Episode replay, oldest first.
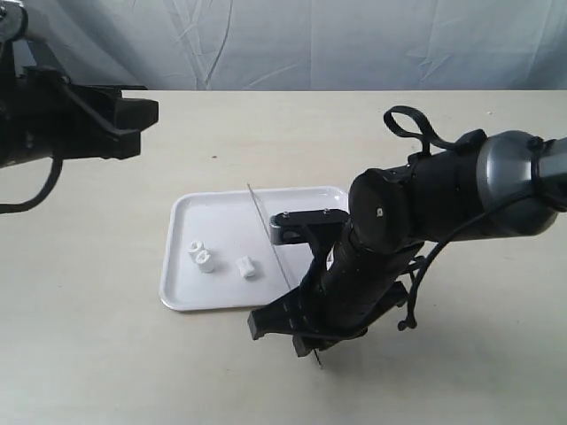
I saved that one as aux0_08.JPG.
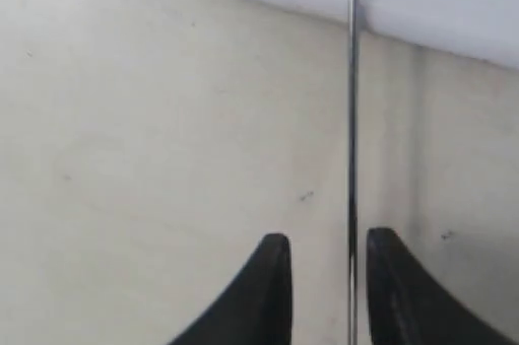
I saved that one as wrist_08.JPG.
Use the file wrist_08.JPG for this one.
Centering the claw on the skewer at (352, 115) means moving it 1 cm to the right and 3 cm up.
